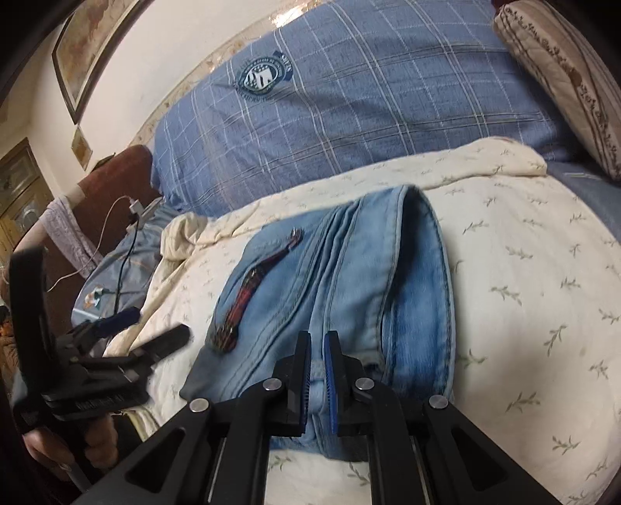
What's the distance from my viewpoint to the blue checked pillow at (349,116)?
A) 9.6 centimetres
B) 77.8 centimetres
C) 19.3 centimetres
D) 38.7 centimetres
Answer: D
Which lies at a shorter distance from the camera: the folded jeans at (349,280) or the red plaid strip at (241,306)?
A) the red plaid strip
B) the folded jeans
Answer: B
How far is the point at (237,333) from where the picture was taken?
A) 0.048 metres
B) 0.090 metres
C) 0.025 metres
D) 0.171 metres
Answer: D
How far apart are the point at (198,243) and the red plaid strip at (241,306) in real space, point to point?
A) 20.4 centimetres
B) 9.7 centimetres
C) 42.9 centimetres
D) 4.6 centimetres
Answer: C
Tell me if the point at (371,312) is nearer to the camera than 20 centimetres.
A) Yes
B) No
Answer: A
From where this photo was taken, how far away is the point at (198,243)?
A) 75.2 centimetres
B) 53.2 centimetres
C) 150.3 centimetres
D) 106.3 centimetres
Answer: B
